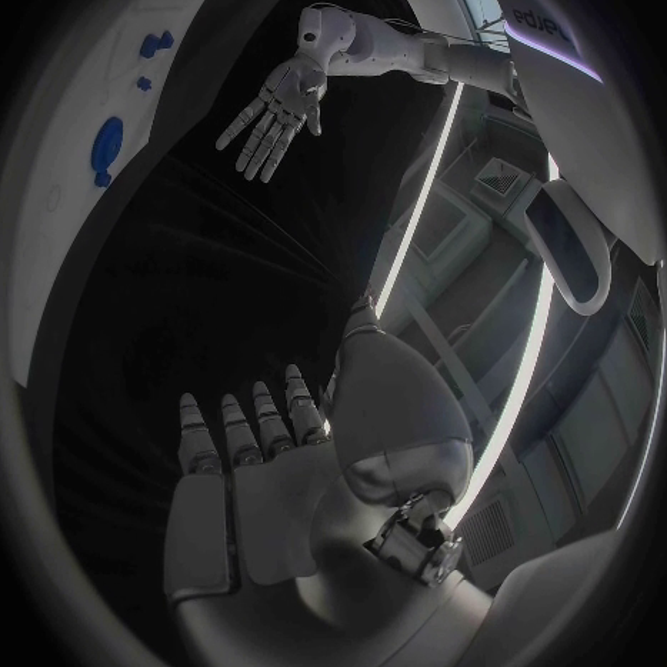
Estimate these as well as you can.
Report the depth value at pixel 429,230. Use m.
2.26
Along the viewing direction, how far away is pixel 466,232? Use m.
1.95
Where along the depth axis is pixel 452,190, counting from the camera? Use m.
2.14
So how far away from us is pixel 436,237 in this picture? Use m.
2.25
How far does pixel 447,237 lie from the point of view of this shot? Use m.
2.13
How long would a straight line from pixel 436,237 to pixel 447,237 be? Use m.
0.16
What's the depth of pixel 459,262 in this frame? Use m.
1.99
